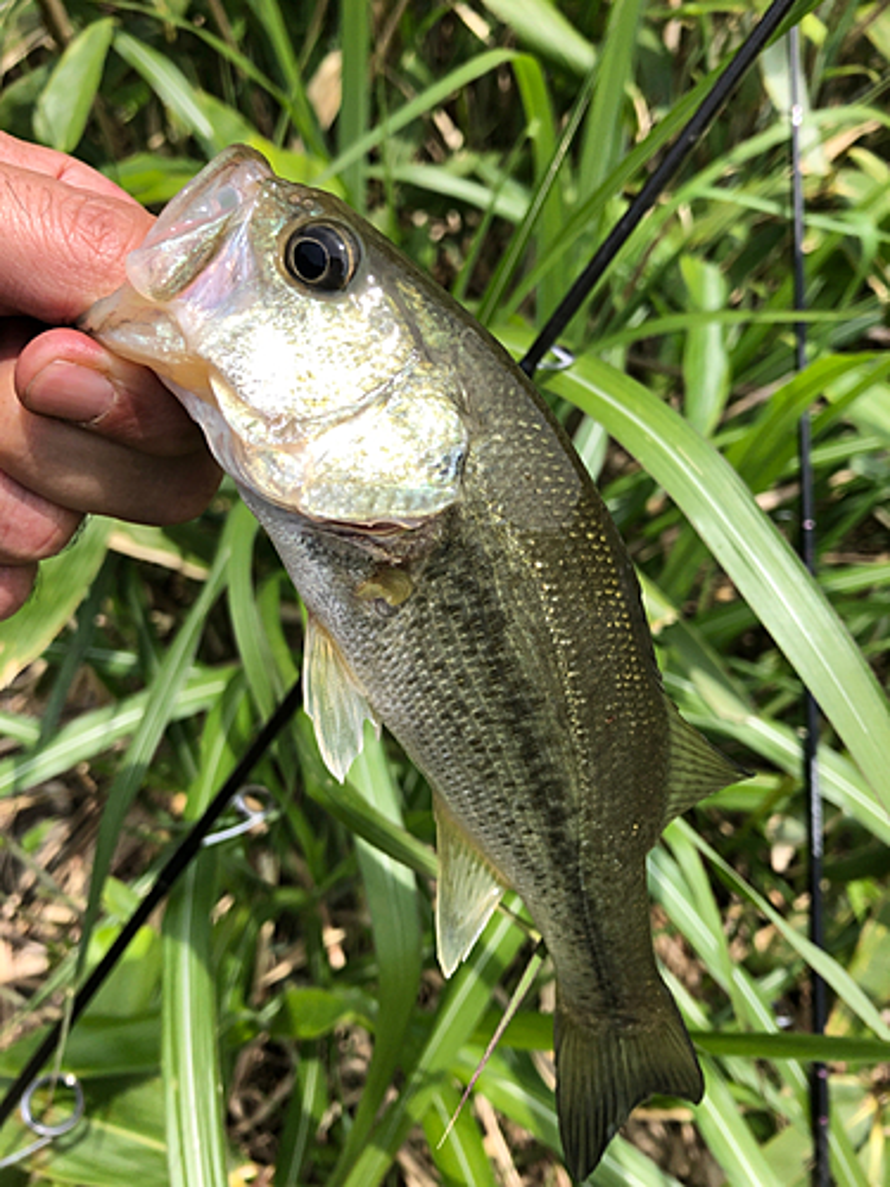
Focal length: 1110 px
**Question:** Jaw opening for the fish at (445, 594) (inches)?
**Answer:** 2.4 inches.

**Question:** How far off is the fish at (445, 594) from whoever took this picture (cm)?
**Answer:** 21.0 centimetres.

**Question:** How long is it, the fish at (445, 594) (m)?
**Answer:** 0.200 metres.

